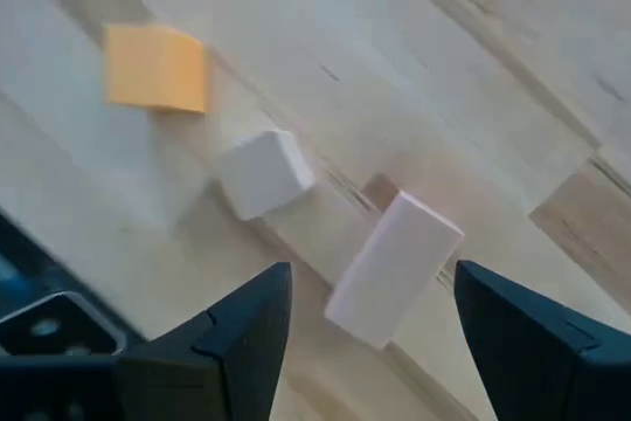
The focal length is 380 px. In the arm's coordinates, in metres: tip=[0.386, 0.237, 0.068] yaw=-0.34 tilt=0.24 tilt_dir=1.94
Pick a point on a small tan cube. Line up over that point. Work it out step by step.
Small tan cube: at (154, 68)
Going straight down, the gripper lands at: (386, 232)
Gap right in the image ≈ -0.094 m
Gap up in the image ≈ 0.067 m
Image right, in the arm's axes = (cos(yaw), sin(yaw)) = (cos(-0.34), sin(-0.34)) = (0.943, -0.333)
Image up, in the arm's axes = (-sin(yaw), cos(yaw)) = (0.333, 0.943)
Move = gap right * image right + gap up * image up = -0.094 * (0.943, -0.333) + 0.067 * (0.333, 0.943) = (-0.066, 0.094) m
Goal = tip + move = (0.386, 0.237) + (-0.066, 0.094) = (0.320, 0.331) m
Distance to move = sqrt((-0.066)^2 + 0.094^2) = 0.115 m
Lined up to begin with (within 0.02 m)? 0.115 >= 0.02, so no
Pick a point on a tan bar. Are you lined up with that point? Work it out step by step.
Tan bar: at (393, 269)
Going straight down, the gripper lands at: (386, 232)
Gap right in the image ≈ 0.003 m
Gap up in the image ≈ -0.017 m
Image right, in the arm's axes = (cos(yaw), sin(yaw)) = (cos(-0.34), sin(-0.34)) = (0.943, -0.333)
Image up, in the arm's axes = (-sin(yaw), cos(yaw)) = (0.333, 0.943)
Move = gap right * image right + gap up * image up = 0.003 * (0.943, -0.333) + (-0.017) * (0.333, 0.943) = (-0.003, -0.017) m
Goal = tip + move = (0.386, 0.237) + (-0.003, -0.017) = (0.383, 0.220) m
Distance to move = sqrt((-0.003)^2 + (-0.017)^2) = 0.017 m
Lined up (within 0.02 m)? 0.017 < 0.02, so yes
